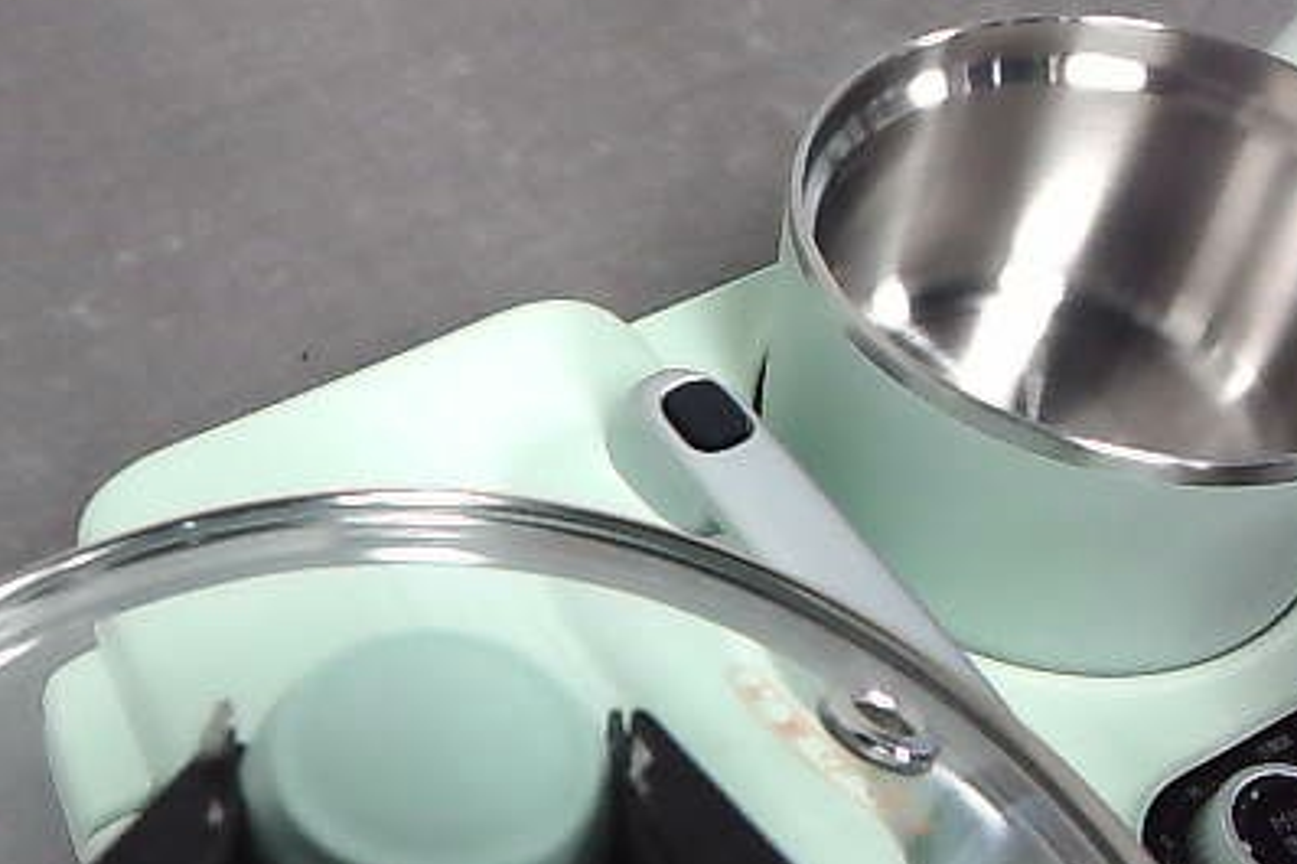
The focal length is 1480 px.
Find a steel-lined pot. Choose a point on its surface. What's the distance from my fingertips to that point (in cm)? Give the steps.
Where the fingertips would meet: pixel (443, 774), depth ≈ 12.3 cm
Steel-lined pot: pixel (1112, 334), depth ≈ 43.9 cm
Forward = object depth - fingertip depth = 43.9 - 12.3 = 31.6 cm
Right of the fingertips ≈ 20.0 cm
Down from the fingertips ≈ -5.5 cm
Total distance = √(forward² + right² + down²) = √(31.6² + 20.0² + (-5.5)²) = 37.8 cm
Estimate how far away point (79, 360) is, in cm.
53.5
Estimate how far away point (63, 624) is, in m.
0.174
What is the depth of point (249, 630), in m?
0.178
